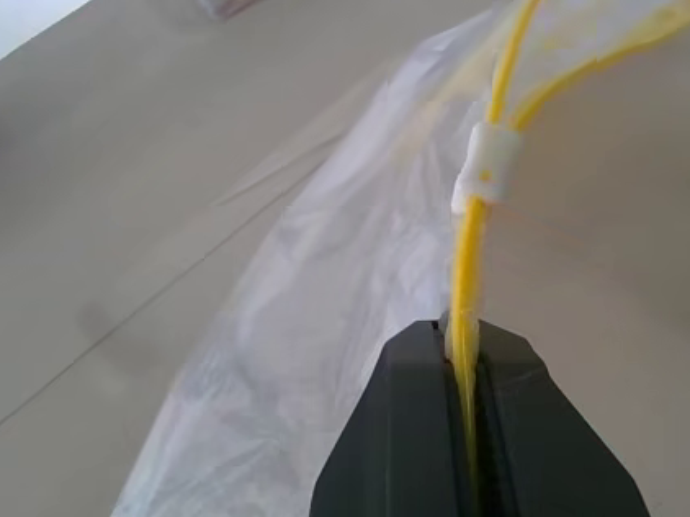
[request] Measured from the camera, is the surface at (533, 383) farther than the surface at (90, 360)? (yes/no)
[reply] no
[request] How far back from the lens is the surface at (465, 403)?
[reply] ~7.3 cm
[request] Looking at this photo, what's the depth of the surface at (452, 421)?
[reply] ~6.8 cm
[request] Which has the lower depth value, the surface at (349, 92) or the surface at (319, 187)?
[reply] the surface at (319, 187)
